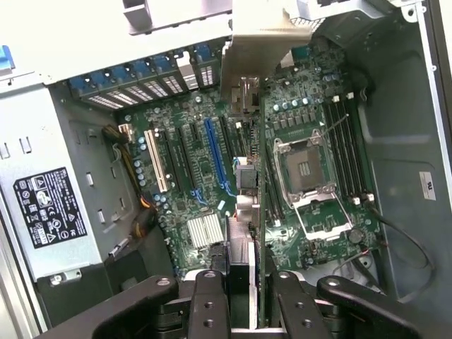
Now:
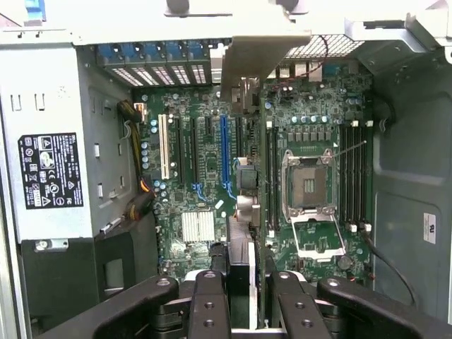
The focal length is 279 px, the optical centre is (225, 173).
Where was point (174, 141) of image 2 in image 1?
[165, 153]
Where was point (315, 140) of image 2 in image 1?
[301, 123]
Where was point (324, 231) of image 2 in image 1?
[329, 209]
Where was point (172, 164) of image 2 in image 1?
[167, 175]
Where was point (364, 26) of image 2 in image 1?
[319, 4]
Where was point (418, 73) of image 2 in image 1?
[384, 37]
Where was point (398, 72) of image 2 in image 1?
[365, 40]
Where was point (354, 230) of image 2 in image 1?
[357, 203]
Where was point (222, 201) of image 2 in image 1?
[223, 201]
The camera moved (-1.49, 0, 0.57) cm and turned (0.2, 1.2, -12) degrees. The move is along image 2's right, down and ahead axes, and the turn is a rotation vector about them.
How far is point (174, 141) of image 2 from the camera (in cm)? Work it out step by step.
In image 1: (165, 153)
Lens distortion: small
With the camera's turn undone = (165, 153) rotated by (-0.2, -1.2, 12) degrees = (164, 141)
Shift in x = 164 - 174 = -10 px
Pixels from centre = 164 - 225 = -61 px
Depth = (focal length * move right - pixels from centre * move ahead) / shift = (279 * (-1.49) - (-61) * 0.57) / (-10) = (-415.71 - (-34.77)) / (-10) = -380.94 / (-10) = 38.1 cm
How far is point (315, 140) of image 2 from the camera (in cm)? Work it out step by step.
In image 1: (301, 123)
Lens distortion: small
With the camera's turn undone = (301, 123) rotated by (-0.2, -1.2, 12) degrees = (303, 140)
Shift in x = 303 - 315 = -12 px
Pixels from centre = 303 - 225 = 78 px
Depth = (focal length * move right - pixels from centre * move ahead) / shift = (279 * (-1.49) - 78 * 0.57) / (-12) = (-415.71 - 44.46) / (-12) = -460.17 / (-12) = 38.3 cm
